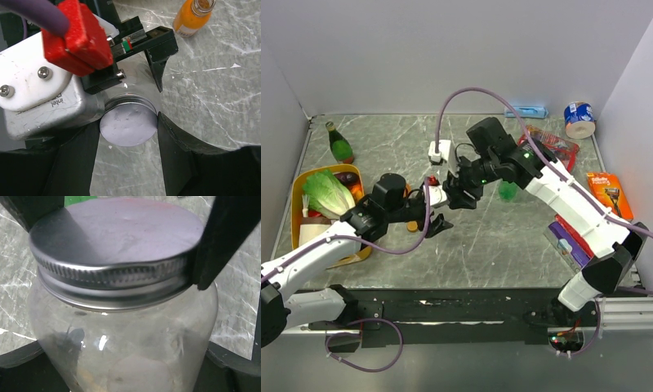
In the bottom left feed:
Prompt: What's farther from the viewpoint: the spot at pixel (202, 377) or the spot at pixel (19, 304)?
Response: the spot at pixel (19, 304)

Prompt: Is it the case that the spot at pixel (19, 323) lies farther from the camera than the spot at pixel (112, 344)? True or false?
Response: true

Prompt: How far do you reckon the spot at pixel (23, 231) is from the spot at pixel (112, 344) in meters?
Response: 0.462 m

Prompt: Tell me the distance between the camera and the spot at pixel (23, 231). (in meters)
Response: 0.439 m

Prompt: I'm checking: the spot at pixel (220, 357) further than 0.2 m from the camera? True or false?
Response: false

